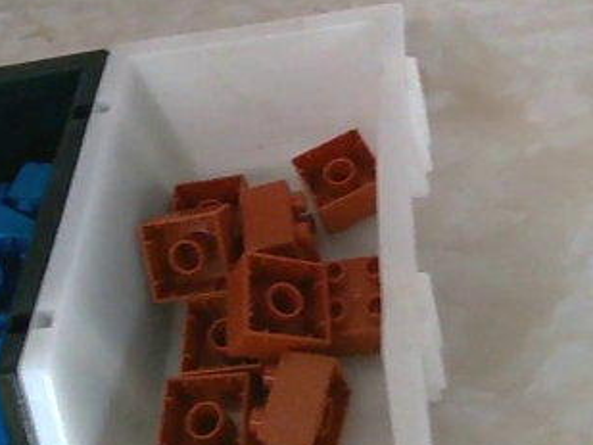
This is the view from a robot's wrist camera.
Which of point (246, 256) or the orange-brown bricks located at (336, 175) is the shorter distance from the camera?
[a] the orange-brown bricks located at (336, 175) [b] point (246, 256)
[b] point (246, 256)
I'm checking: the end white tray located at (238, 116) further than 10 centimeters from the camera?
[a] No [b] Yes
[b] Yes
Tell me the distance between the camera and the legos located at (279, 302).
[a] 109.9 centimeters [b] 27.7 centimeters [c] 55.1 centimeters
[b] 27.7 centimeters
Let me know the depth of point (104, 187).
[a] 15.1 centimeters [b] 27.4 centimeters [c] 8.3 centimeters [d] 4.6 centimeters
[b] 27.4 centimeters
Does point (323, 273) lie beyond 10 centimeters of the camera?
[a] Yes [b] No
[a] Yes
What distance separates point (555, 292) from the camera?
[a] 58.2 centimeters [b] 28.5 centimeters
[b] 28.5 centimeters
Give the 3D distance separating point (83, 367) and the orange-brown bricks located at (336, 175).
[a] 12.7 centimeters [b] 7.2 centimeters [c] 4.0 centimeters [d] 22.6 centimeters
[a] 12.7 centimeters
